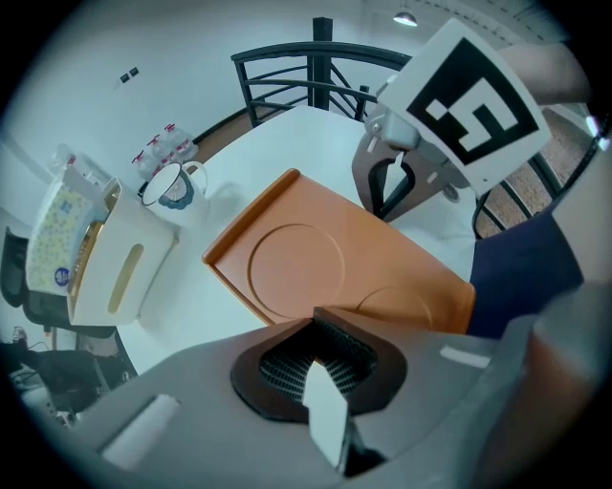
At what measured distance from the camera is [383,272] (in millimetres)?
111

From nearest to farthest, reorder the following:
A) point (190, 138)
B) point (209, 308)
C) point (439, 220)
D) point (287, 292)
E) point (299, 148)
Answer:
point (287, 292) < point (209, 308) < point (439, 220) < point (299, 148) < point (190, 138)

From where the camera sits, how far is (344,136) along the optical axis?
11.22 inches

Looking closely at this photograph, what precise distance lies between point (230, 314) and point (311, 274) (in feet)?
0.409

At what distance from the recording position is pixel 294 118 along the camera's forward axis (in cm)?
31.6

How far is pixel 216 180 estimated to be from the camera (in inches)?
9.23

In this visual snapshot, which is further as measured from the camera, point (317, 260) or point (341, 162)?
point (341, 162)

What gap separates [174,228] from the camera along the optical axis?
19.6 centimetres

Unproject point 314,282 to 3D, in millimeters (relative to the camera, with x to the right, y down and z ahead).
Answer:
(4, 31, 110)

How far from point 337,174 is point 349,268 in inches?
7.39

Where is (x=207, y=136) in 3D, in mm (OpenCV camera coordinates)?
(-1424, -1494, 1510)

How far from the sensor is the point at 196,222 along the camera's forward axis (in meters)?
0.186

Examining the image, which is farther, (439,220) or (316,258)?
(439,220)

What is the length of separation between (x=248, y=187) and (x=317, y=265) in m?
0.192

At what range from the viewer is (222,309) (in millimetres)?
156

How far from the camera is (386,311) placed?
0.103 metres

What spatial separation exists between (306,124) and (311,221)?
330 mm

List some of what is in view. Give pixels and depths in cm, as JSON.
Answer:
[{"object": "lid", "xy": [336, 268], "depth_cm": 11.3}]
